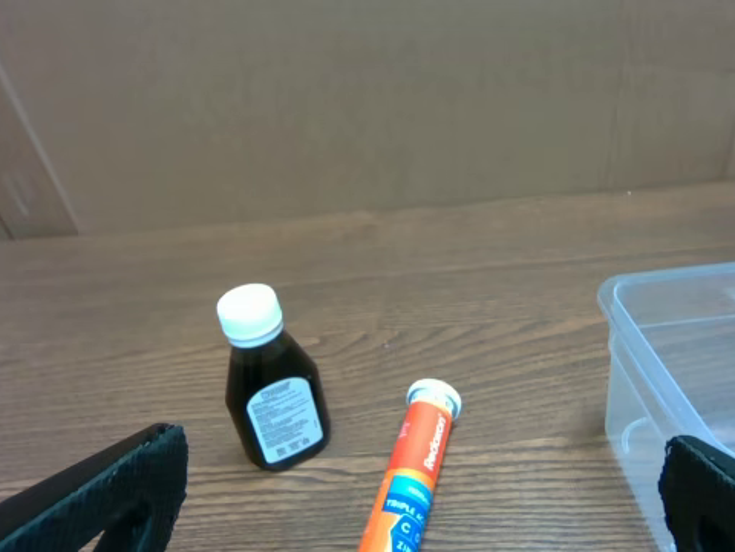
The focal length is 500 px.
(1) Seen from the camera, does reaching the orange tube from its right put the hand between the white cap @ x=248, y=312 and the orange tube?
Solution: no
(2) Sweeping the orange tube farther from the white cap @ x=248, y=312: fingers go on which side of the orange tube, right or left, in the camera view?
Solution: left
